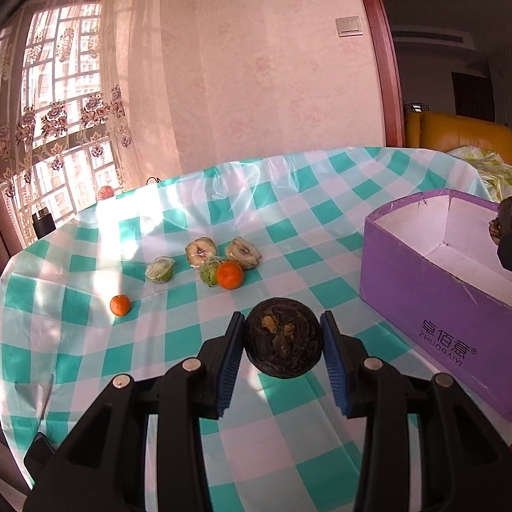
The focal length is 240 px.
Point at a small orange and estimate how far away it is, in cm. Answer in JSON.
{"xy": [229, 274], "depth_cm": 37.0}
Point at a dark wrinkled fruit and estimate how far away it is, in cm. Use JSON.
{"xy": [283, 333], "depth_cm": 10.2}
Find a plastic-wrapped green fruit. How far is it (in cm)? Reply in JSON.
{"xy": [158, 271], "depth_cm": 41.7}
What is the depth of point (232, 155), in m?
1.052
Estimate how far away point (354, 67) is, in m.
0.626
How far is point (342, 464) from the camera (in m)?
0.148
